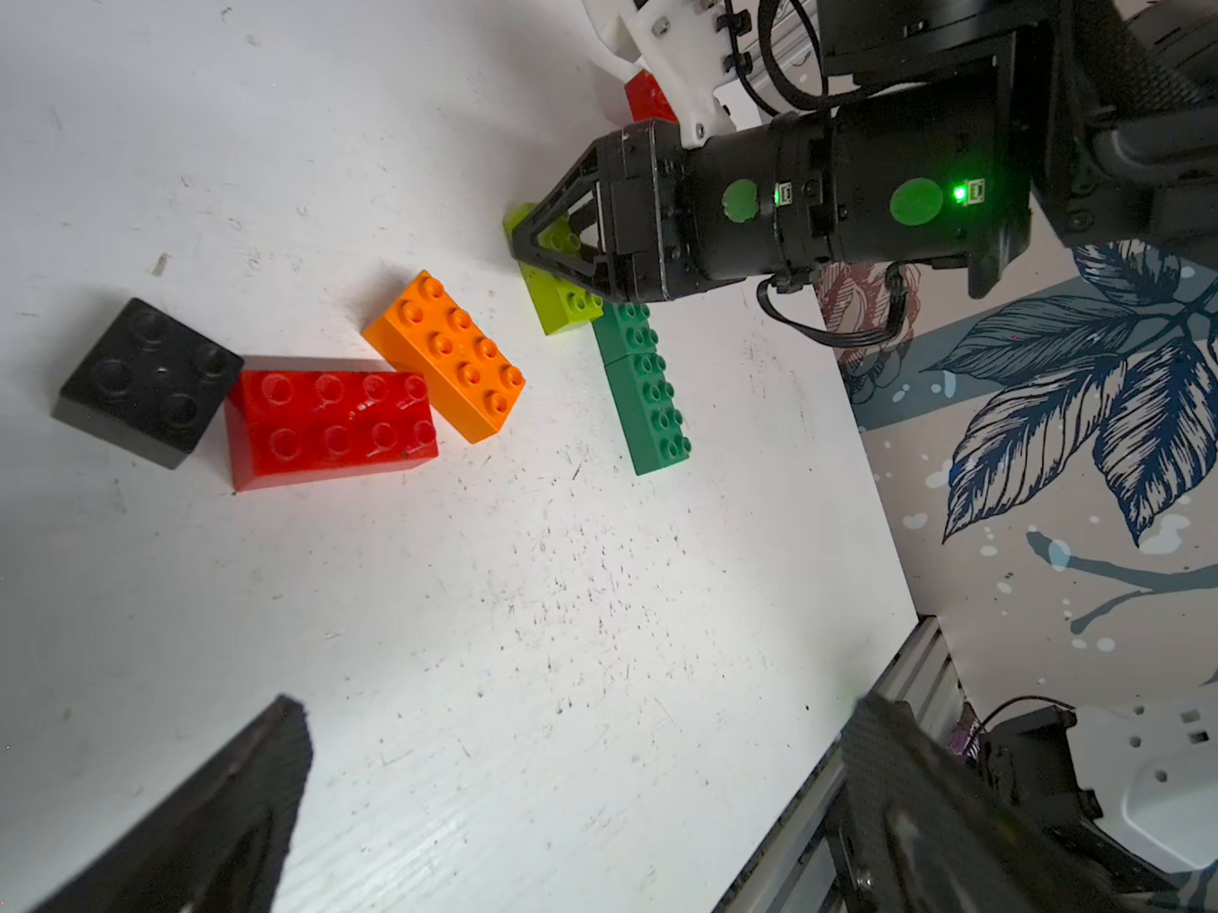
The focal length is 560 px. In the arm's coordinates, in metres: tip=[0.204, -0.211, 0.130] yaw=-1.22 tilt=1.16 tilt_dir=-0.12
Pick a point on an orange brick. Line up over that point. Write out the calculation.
Orange brick: at (426, 335)
Going straight down, the gripper lands at: (290, 720)
Offset right in the picture ≈ 0.014 m
Offset up in the picture ≈ 0.126 m
Picture right, in the arm's axes = (cos(yaw), sin(yaw)) = (cos(-1.22), sin(-1.22)) = (0.344, -0.939)
Picture up, in the arm's axes = (-sin(yaw), cos(yaw)) = (0.939, 0.344)
Move = offset right · picture right + offset up · picture up = 0.014 · (0.344, -0.939) + 0.126 · (0.939, 0.344) = (0.123, 0.030) m
New position = tip + move = (0.204, -0.211) + (0.123, 0.030) = (0.327, -0.181) m
Distance to move = √(0.123² + 0.030²) = 0.127 m
Lined up before moving (within 0.02 m)? 0.127 ≥ 0.02, so no
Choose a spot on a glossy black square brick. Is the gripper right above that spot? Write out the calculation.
Glossy black square brick: at (144, 389)
Going straight down, the gripper lands at: (290, 720)
Offset right in the picture ≈ -0.063 m
Offset up in the picture ≈ 0.072 m
Picture right, in the arm's axes = (cos(yaw), sin(yaw)) = (cos(-1.22), sin(-1.22)) = (0.344, -0.939)
Picture up, in the arm's axes = (-sin(yaw), cos(yaw)) = (0.939, 0.344)
Move = offset right · picture right + offset up · picture up = -0.063 · (0.344, -0.939) + 0.072 · (0.939, 0.344) = (0.046, 0.084) m
New position = tip + move = (0.204, -0.211) + (0.046, 0.084) = (0.250, -0.127) m
Distance to move = √(0.046² + 0.084²) = 0.096 m
Lined up (within 0.02 m)? 0.096 ≥ 0.02, so no
